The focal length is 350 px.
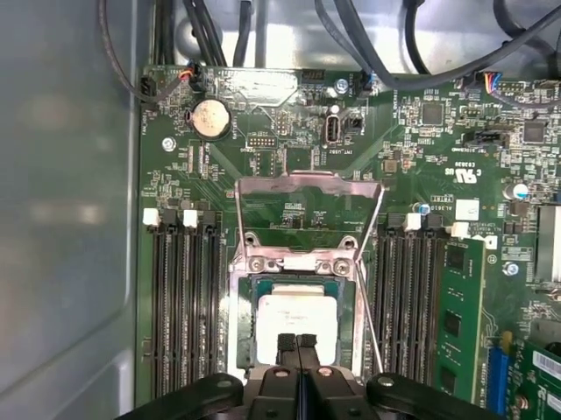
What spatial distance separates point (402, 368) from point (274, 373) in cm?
11.7

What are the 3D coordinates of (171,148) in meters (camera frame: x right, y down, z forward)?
(-0.059, -0.036, 0.192)

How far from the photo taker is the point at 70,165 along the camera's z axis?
13.5 centimetres

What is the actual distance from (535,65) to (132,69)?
0.761 feet

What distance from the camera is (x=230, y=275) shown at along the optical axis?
194mm

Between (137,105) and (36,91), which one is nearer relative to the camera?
(36,91)

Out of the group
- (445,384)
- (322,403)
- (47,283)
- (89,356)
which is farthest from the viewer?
(445,384)

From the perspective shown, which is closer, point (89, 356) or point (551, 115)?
point (89, 356)

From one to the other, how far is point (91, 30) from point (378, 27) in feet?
0.506

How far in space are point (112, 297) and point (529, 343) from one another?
0.210 metres

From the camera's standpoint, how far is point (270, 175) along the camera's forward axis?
19.6 centimetres

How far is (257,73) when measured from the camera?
193 mm

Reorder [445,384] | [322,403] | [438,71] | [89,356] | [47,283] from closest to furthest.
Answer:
[322,403]
[47,283]
[89,356]
[445,384]
[438,71]

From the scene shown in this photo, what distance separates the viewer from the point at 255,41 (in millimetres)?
207

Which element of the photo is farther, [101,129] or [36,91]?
[101,129]

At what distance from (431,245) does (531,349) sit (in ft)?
0.223

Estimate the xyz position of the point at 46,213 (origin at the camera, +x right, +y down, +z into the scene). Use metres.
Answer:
(-0.082, 0.000, 0.121)

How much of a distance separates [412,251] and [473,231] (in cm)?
3.8

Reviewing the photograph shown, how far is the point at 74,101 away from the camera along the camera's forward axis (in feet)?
0.443

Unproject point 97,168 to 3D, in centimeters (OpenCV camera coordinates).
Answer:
(-8.1, -2.0, 15.5)

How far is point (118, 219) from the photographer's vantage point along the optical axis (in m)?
0.177

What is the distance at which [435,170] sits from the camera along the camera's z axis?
19.5 centimetres

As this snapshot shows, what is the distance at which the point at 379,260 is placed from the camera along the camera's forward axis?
0.194m
